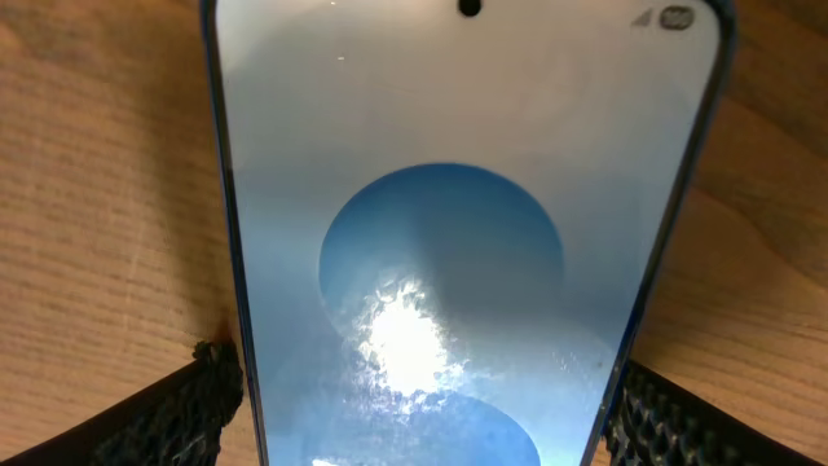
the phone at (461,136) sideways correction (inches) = 0.3 right
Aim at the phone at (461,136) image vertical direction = up
